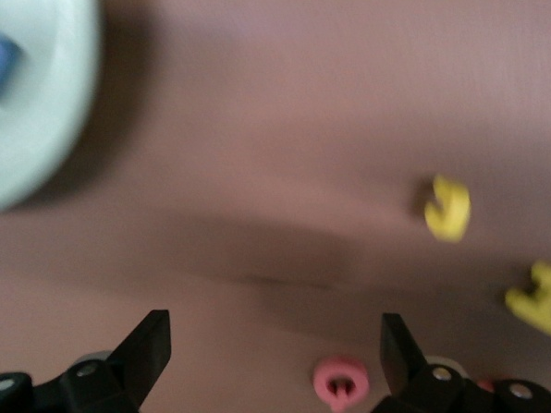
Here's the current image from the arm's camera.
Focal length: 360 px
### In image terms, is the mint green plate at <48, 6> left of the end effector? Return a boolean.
True

